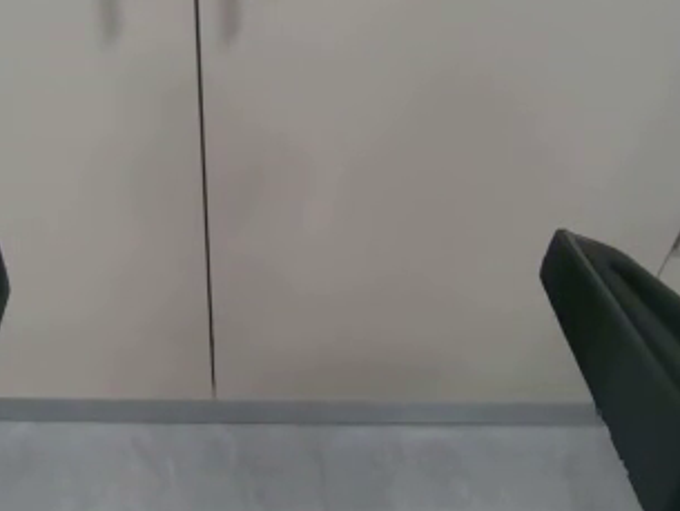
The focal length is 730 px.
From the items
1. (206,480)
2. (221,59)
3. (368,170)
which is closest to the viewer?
(221,59)

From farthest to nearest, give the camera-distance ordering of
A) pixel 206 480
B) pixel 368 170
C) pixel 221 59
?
pixel 206 480
pixel 368 170
pixel 221 59

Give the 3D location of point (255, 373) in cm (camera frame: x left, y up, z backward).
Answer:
(8.7, -11.8, -71.5)

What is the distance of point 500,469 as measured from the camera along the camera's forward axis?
0.834 meters

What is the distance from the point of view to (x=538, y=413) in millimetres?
865

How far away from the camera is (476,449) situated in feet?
2.788

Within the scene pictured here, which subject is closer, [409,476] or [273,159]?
[273,159]

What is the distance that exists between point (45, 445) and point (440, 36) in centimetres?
60.6

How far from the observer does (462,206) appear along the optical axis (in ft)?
2.005

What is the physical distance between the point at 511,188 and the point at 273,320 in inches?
9.31

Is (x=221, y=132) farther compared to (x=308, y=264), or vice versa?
(x=308, y=264)

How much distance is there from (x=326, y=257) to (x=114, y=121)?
21.4 cm

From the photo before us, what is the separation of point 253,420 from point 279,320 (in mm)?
214

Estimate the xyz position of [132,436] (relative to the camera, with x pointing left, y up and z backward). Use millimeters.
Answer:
(241, -210, -805)

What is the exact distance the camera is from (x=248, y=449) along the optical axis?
0.811 metres

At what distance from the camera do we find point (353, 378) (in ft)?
2.413

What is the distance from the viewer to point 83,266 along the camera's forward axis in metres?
0.602

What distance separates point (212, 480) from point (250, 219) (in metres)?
0.342

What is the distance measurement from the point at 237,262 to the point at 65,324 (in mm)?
177

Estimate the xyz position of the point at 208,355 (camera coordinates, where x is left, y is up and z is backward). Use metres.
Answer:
(0.129, -0.098, -0.690)

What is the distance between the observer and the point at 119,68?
49.3 centimetres

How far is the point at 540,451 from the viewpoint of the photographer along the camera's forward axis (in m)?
0.859

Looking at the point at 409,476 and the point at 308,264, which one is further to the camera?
the point at 409,476
